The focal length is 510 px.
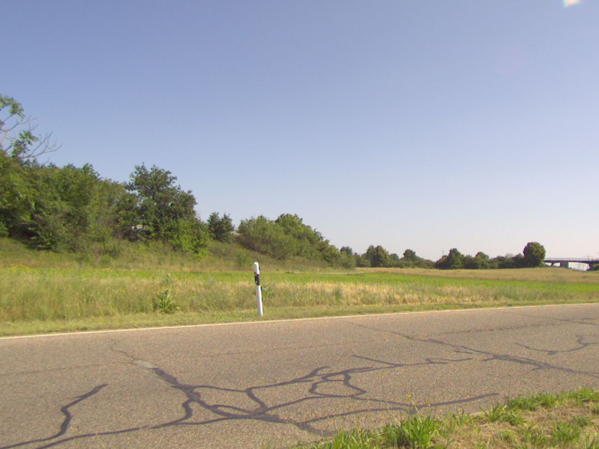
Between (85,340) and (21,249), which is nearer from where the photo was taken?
(85,340)

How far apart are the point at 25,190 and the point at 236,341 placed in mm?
7280

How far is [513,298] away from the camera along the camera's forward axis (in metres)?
15.0

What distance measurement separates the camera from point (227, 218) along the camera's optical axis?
68.9m

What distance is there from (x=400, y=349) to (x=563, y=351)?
2.41m

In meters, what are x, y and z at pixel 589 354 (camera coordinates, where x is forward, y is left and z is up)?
(7.52, -4.28, -1.85)

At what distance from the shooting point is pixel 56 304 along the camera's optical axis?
1118cm

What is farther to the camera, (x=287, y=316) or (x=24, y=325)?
(x=287, y=316)

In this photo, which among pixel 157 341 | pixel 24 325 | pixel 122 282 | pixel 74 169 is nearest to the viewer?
pixel 157 341

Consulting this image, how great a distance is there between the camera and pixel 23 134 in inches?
472

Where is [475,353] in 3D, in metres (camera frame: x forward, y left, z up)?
(7.39, -2.56, -1.81)

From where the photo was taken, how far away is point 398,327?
9743 millimetres

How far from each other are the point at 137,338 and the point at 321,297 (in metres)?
6.89

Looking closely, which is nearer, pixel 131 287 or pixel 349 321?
pixel 349 321

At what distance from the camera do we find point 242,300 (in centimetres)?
1305

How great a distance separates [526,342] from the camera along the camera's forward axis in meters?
8.32

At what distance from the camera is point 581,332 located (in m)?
9.51

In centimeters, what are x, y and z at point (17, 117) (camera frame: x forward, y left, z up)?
(1134, 624, 225)

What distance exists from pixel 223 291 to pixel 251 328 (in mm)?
3854

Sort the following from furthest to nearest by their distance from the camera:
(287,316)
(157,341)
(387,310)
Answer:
(387,310)
(287,316)
(157,341)

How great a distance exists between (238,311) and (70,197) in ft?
129

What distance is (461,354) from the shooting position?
24.2 ft

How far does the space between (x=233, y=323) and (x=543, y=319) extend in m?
6.75
